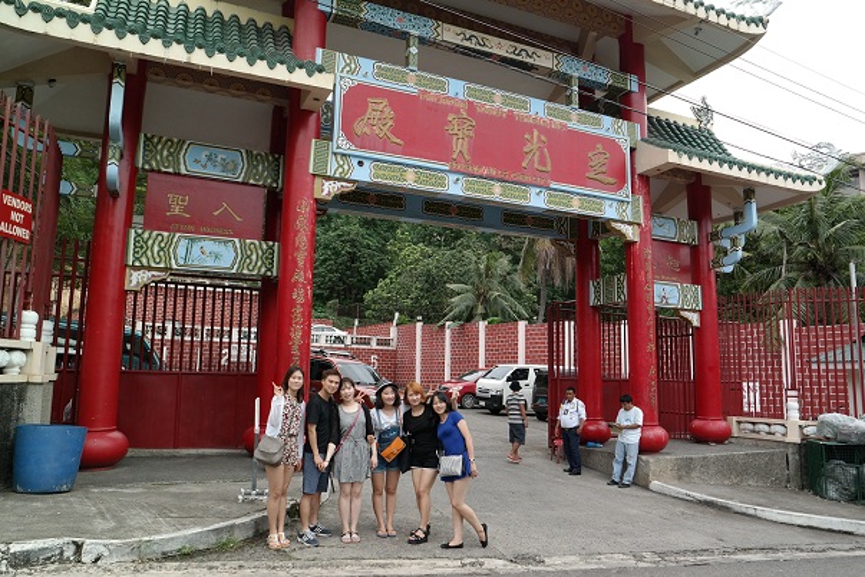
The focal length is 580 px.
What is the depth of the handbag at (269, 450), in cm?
541.7
